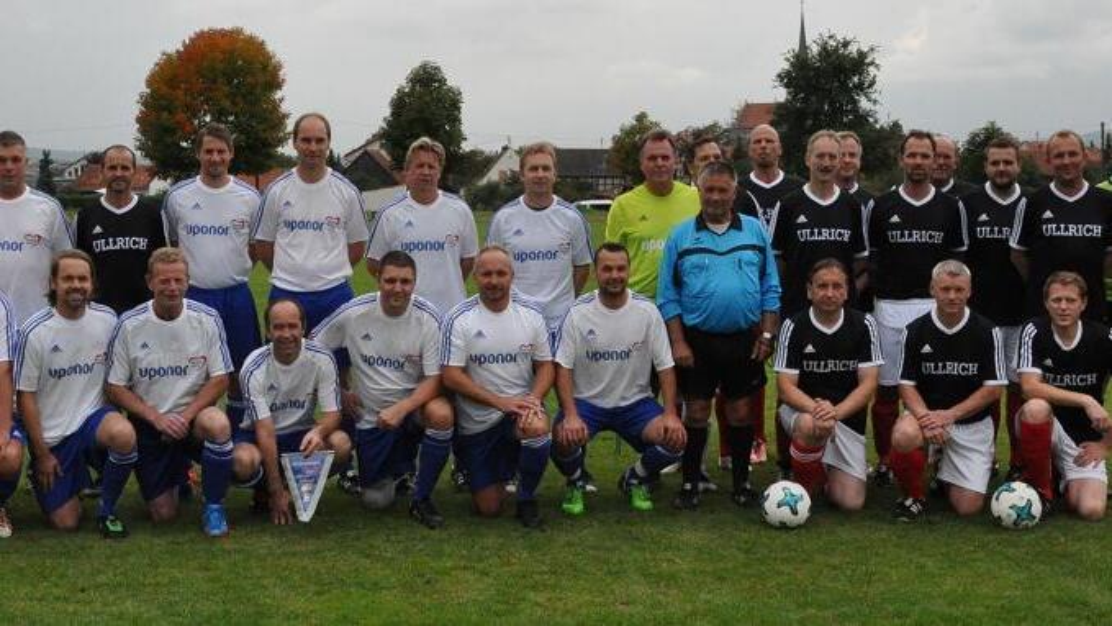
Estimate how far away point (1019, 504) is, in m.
5.523
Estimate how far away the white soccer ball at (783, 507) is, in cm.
557.4
